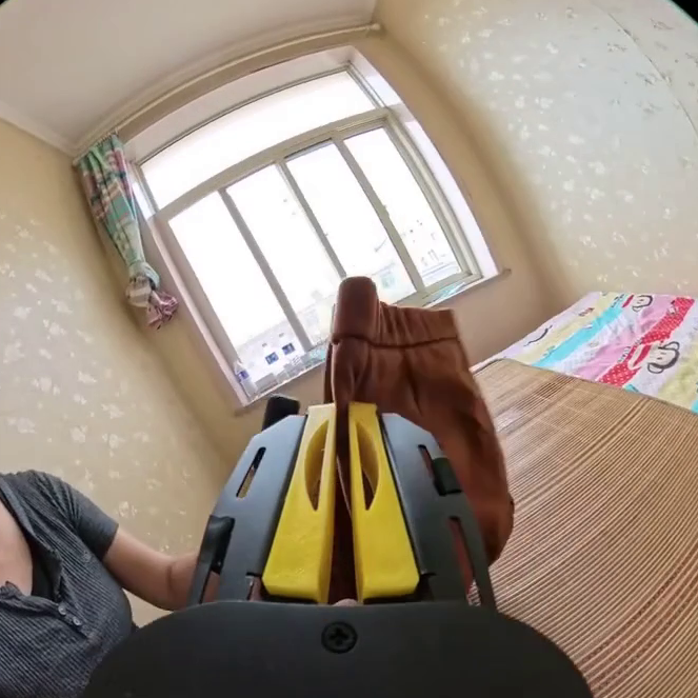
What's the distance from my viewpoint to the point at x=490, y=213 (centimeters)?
175.0 centimeters.
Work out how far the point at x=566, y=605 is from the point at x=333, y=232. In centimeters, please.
200.3 centimeters.
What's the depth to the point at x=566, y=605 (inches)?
11.0 inches.
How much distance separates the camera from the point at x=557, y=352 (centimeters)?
107.6 centimeters.
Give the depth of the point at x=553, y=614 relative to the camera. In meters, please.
0.279 meters.
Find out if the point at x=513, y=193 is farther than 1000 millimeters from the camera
Yes.
